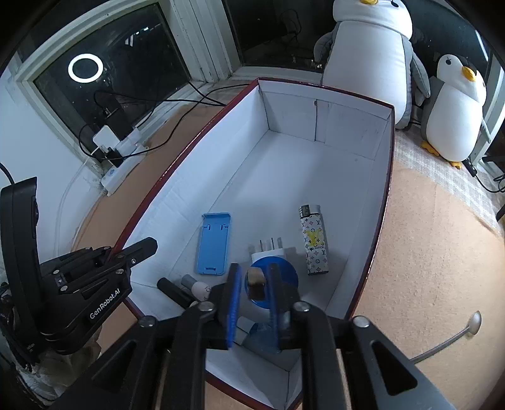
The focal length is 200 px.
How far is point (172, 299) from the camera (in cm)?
20.4
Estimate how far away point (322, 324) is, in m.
0.065
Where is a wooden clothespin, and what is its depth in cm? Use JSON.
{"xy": [255, 282], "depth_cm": 11.1}
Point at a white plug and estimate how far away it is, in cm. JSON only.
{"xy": [270, 251], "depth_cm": 19.6}
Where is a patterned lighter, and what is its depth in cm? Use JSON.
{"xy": [314, 241], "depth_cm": 20.4}
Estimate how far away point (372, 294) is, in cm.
17.5
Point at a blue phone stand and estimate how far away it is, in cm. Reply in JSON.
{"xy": [213, 244], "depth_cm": 23.3}
